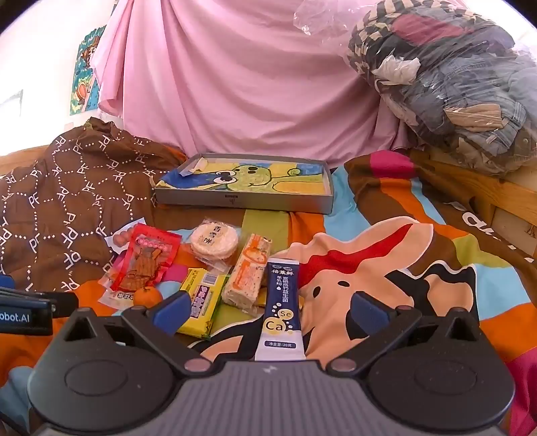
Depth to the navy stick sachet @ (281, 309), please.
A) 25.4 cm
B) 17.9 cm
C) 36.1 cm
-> A
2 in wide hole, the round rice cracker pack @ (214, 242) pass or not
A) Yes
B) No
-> B
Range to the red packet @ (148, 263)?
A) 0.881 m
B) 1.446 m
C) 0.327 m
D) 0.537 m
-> C
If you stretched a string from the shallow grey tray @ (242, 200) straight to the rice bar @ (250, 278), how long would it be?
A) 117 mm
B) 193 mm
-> B
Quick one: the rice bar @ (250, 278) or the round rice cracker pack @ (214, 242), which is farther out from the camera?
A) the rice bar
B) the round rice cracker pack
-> B
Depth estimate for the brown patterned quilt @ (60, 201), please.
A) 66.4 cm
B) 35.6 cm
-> B
